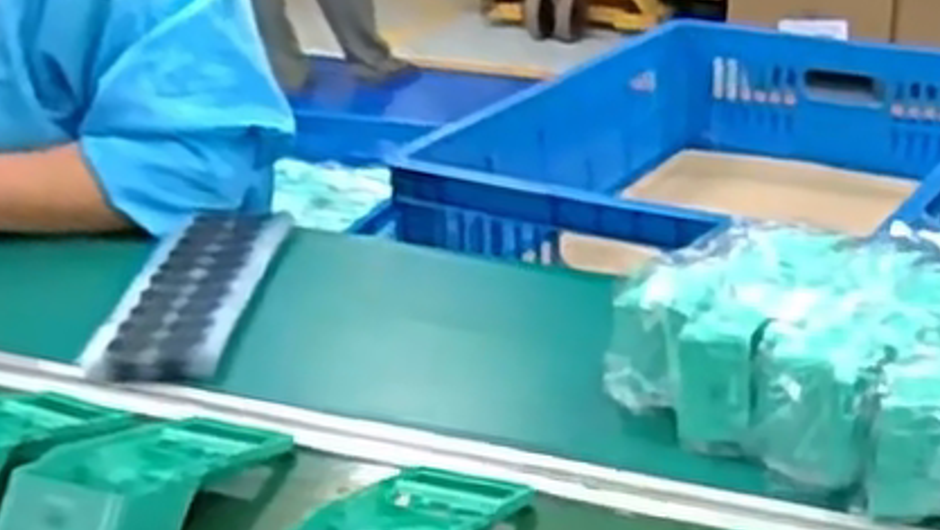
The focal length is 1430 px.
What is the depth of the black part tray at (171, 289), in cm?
110.5
